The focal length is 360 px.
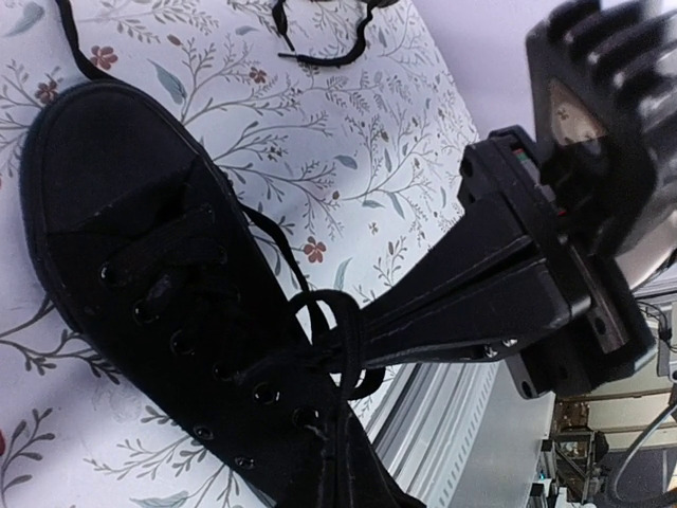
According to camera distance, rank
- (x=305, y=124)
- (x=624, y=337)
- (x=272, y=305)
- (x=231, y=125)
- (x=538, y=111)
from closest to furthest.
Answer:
(x=538, y=111), (x=624, y=337), (x=272, y=305), (x=231, y=125), (x=305, y=124)

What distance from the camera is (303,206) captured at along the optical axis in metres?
0.23

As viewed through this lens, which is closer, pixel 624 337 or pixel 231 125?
pixel 624 337

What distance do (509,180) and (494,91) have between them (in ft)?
1.81

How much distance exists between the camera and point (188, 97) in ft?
0.58

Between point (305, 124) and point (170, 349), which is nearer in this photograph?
point (170, 349)

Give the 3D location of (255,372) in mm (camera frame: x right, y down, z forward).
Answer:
(-27, 42, 116)

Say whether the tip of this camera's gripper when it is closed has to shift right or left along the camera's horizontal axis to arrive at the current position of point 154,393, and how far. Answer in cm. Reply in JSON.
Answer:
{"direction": "left", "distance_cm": 6.2}

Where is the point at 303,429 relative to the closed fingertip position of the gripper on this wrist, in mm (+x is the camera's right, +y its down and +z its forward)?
(-12, 13, 24)

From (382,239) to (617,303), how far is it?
20.3 cm

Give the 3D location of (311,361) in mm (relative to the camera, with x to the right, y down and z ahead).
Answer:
(-8, 39, 120)

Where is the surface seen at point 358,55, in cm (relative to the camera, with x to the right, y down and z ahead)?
(2.2, -18.5, 31.2)

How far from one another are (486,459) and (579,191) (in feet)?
1.44

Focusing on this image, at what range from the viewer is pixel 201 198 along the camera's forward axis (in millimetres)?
130

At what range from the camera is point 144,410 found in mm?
131

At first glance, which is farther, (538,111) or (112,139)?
(112,139)

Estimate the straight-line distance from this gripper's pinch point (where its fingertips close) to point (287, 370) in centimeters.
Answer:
3.1

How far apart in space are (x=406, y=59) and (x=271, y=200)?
0.32m

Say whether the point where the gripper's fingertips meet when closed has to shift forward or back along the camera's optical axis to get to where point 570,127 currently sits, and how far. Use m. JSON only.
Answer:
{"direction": "back", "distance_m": 0.039}

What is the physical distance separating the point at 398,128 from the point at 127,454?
0.34 meters

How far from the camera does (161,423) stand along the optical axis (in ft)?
0.44

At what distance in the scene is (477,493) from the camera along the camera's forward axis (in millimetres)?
345

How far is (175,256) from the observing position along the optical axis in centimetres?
11.2

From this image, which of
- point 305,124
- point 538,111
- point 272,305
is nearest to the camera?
point 538,111

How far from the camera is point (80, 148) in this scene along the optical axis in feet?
0.31

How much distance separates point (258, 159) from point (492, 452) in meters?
0.44

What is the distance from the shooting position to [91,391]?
0.12 metres
